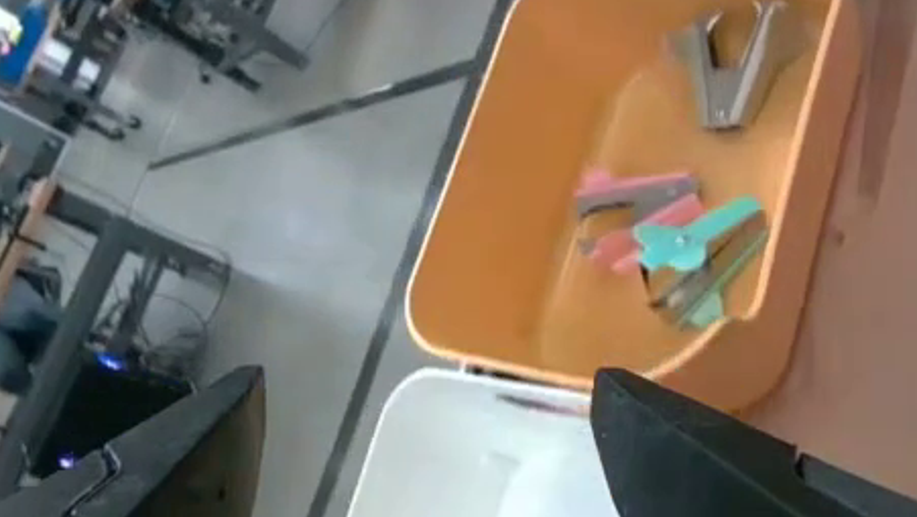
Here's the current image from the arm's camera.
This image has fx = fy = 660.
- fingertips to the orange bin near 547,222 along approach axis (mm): 232
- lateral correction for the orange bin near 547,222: right
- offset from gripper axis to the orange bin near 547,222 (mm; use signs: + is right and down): 71, 28
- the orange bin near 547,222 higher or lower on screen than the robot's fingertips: higher
